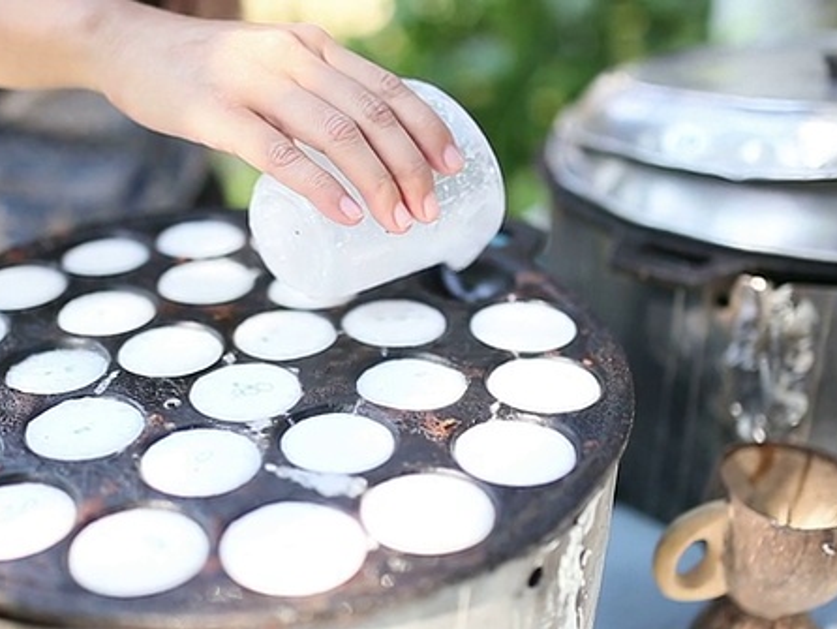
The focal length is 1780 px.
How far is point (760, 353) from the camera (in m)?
0.776
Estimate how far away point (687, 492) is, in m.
0.835
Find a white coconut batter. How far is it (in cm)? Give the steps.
Pixel: (293, 549)
Edge pixels: (220, 552), (366, 543)
Apparent size = sqrt((366 - 220)**2 + (552 - 543)**2) = 146 px
Actual size ~ 5.0 cm
Depth = focal length * actual size / apparent size = 1780 * 5.0 / 146 = 61.0 cm
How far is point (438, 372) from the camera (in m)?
0.709
